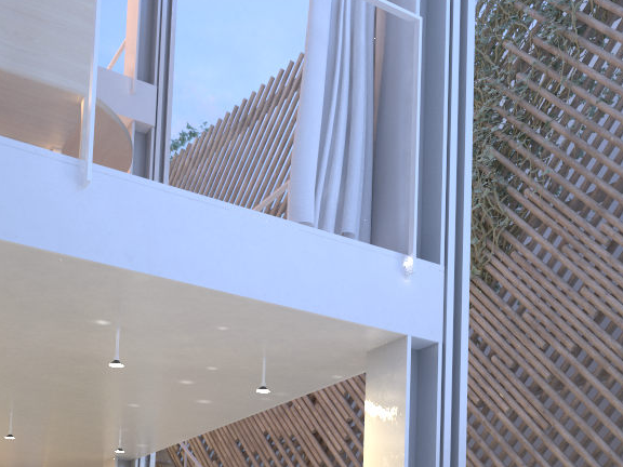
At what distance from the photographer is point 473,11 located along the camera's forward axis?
2.20 metres

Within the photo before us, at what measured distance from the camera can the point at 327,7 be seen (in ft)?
6.94

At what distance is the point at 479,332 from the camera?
4.18 meters

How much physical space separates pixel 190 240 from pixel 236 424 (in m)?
4.23

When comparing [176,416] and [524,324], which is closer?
[176,416]

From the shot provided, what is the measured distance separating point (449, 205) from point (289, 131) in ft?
14.0

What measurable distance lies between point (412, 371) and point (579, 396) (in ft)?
6.42

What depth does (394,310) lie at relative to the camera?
1829mm

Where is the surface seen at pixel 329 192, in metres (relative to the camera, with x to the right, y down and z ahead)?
(0.04, -0.08, 1.98)

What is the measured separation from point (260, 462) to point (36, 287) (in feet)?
13.3

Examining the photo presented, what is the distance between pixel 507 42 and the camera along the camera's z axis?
4.61m

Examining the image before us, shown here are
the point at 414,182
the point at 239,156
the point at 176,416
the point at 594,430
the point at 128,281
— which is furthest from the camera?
the point at 239,156

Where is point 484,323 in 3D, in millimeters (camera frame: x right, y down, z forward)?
(792, 399, 4173)

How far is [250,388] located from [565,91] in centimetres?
257

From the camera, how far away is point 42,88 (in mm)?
1787

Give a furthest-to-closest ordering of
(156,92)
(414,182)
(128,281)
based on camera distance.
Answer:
(156,92) > (414,182) > (128,281)

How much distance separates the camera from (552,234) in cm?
409

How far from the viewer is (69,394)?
2.41m

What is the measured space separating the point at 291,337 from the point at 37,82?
644 mm

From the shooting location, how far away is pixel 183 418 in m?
2.65

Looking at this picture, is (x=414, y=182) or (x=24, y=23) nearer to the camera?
(x=24, y=23)

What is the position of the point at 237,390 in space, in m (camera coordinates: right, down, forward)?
(-0.19, 0.39, 2.31)
